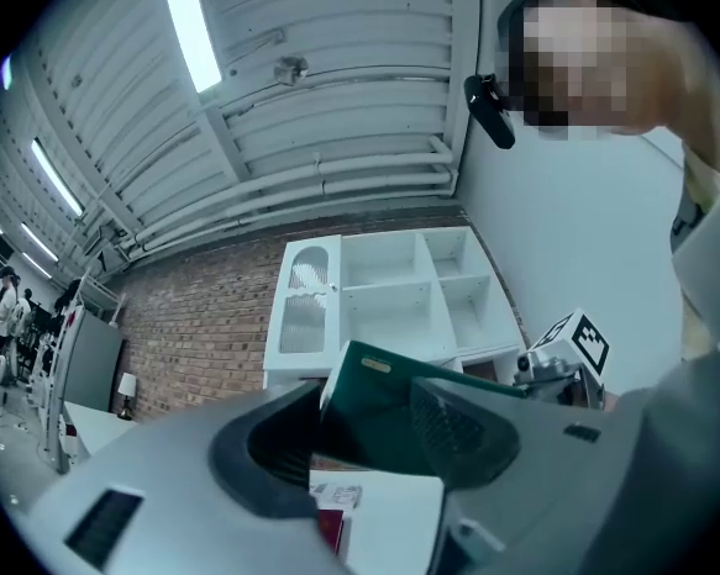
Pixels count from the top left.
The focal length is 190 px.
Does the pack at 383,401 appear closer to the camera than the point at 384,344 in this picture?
yes
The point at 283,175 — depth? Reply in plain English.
The depth is 122.2 centimetres.
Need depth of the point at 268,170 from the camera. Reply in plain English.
I'd say 150.6 centimetres.
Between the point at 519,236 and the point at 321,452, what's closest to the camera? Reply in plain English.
Pretty sure it's the point at 321,452.
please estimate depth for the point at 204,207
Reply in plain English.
Its depth is about 133.3 centimetres.
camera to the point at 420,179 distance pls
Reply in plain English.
About 125.6 centimetres from the camera.
